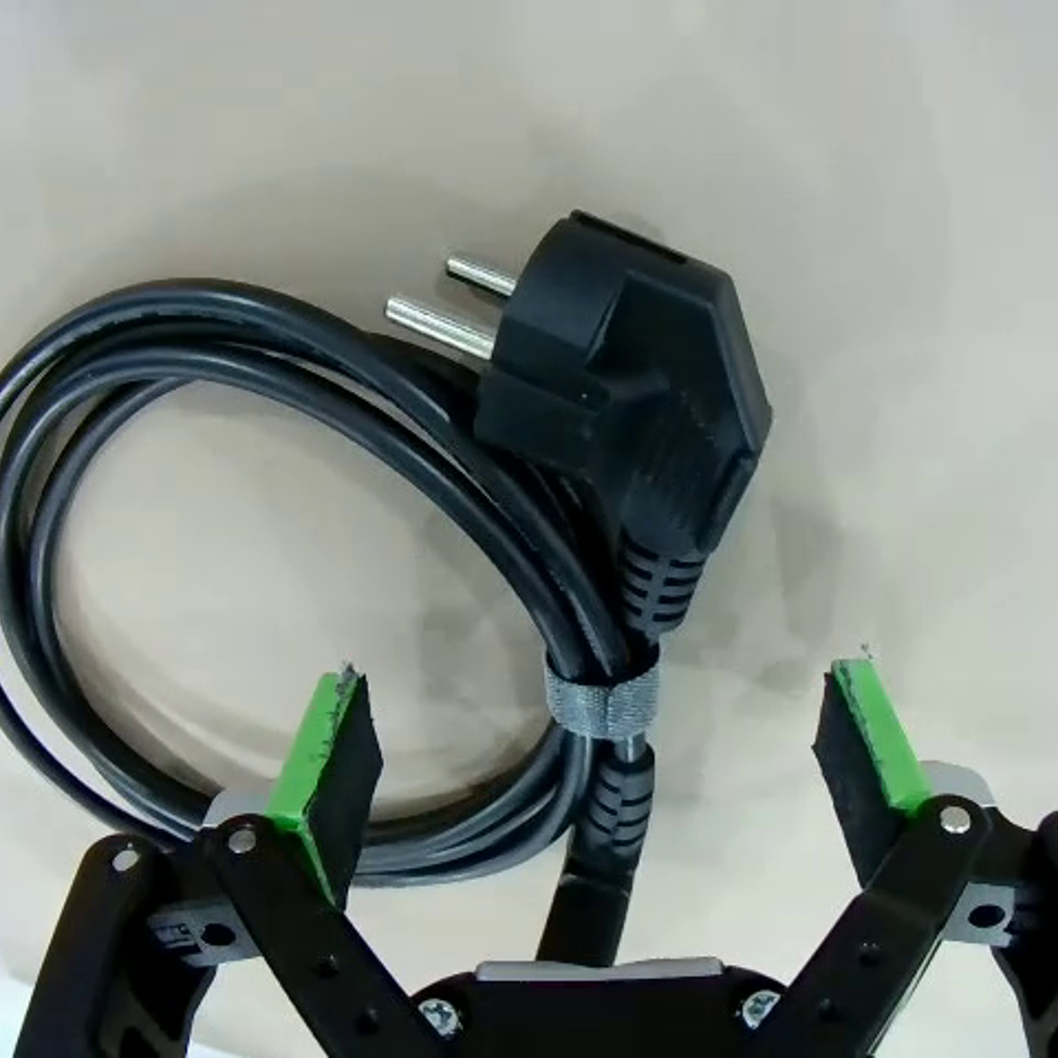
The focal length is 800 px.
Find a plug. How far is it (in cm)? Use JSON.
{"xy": [622, 380], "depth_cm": 9.9}
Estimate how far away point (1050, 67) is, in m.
0.101
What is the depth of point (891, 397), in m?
0.130
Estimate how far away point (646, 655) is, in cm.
13.4
